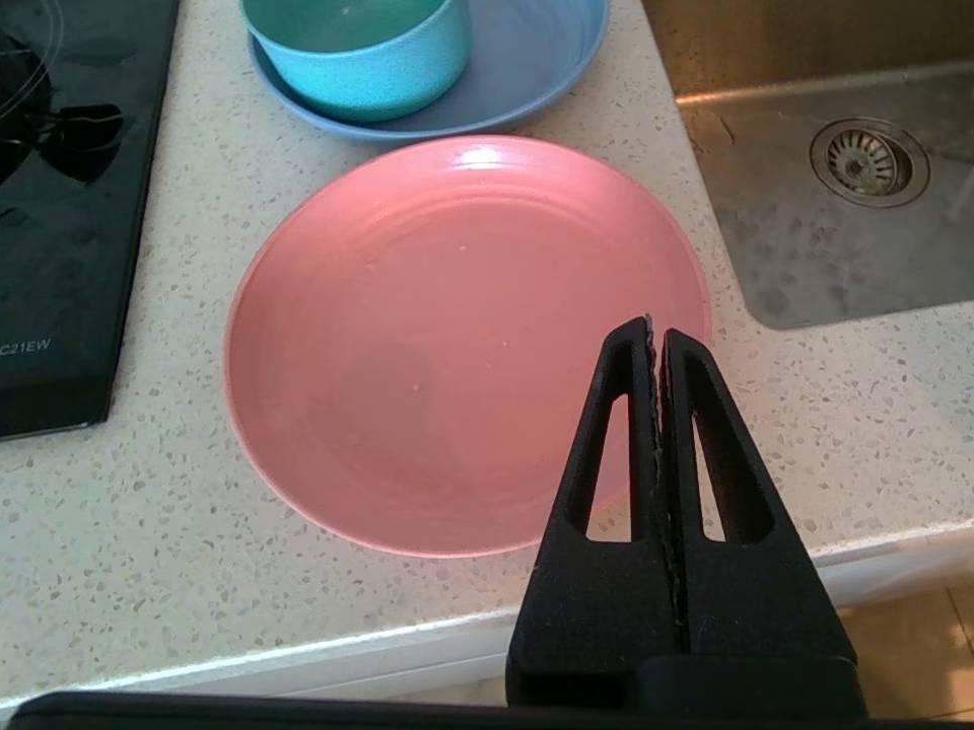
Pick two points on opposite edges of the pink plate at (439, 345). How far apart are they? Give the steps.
True span ~ 20.5 cm
Edge pixels: (301, 512), (594, 159)
Span in pixels = sqrt((594 - 301)**2 + (512 - 159)**2) = 459 px
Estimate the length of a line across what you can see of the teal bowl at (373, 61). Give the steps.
True span ~ 9.9 cm
Edge pixels: (271, 61), (467, 61)
Span in pixels = 467 - 271 = 196 px
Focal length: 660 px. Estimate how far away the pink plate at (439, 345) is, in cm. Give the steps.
Depth = focal length * true span / span in pixels = 660 * 20.5 / 459 = 29.5 cm
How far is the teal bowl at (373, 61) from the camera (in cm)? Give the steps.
Depth = focal length * true span / span in pixels = 660 * 9.9 / 196 = 33.3 cm
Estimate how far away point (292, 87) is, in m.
0.34
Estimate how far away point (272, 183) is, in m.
0.35
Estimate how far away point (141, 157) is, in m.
0.35
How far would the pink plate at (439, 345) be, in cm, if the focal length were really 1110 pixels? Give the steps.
Depth = focal length * true span / span in pixels = 1110 * 20.5 / 459 = 49.6 cm
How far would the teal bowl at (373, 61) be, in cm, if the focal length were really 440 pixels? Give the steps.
Depth = focal length * true span / span in pixels = 440 * 9.9 / 196 = 22.2 cm
